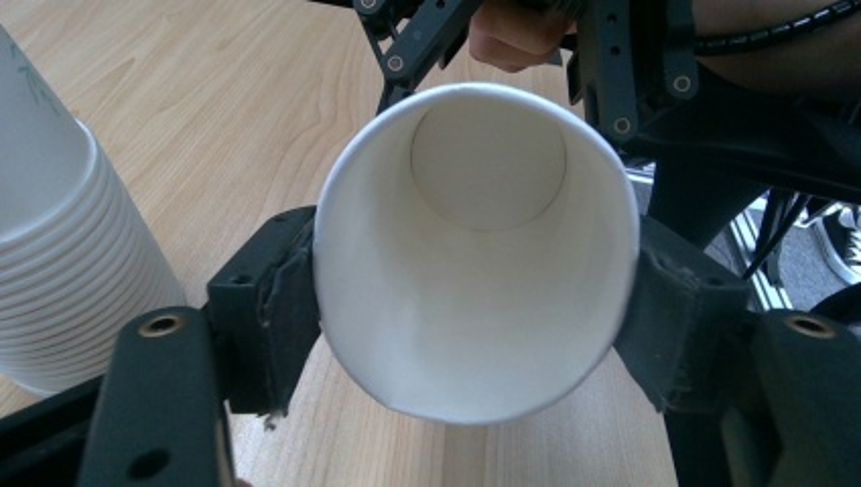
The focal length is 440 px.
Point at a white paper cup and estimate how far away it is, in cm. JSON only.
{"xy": [476, 234], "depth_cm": 12.9}
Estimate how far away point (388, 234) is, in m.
0.11
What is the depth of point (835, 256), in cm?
137.9
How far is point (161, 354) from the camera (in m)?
0.06
